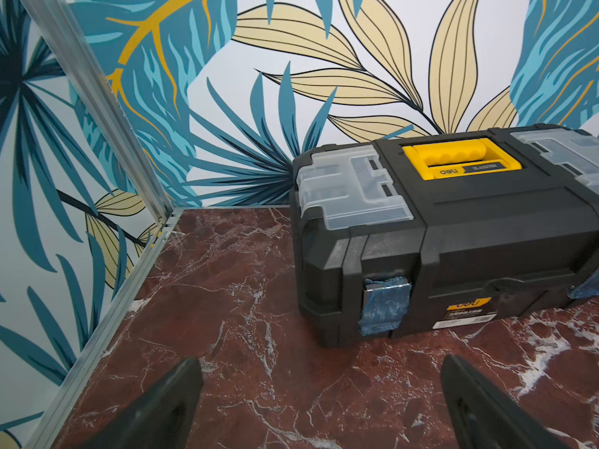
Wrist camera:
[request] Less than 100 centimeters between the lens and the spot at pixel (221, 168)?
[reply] yes
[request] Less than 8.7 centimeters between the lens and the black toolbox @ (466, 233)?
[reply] no
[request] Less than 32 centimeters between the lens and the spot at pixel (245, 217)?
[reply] no
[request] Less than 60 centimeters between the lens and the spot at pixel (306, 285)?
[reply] yes
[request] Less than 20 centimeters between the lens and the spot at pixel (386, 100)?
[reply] no
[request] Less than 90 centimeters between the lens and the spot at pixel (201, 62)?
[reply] yes
